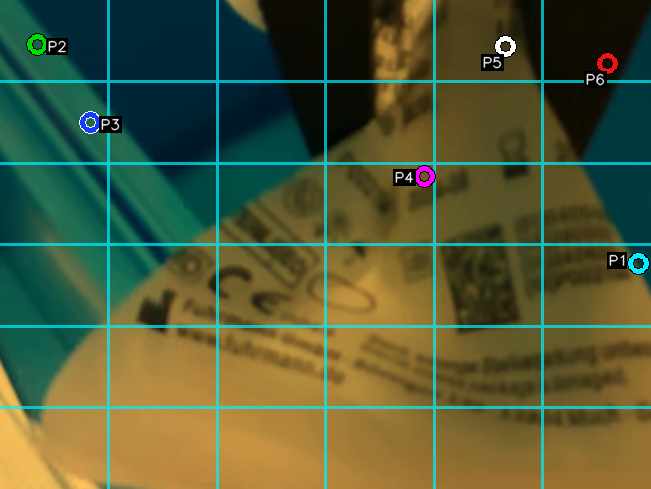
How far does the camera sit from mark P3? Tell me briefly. The depth is 0.226 metres.
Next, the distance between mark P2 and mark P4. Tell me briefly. About 0.157 metres apart.
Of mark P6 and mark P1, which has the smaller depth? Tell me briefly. Mark P6 is the nearer one.
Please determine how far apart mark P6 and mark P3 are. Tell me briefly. Around 0.146 metres, point to point.
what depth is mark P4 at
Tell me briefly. 0.107 metres.
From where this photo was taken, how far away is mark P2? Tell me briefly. 0.240 metres from the camera.
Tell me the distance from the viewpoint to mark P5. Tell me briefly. It's about 0.105 metres away.
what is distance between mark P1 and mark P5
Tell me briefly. Close to 0.240 metres.
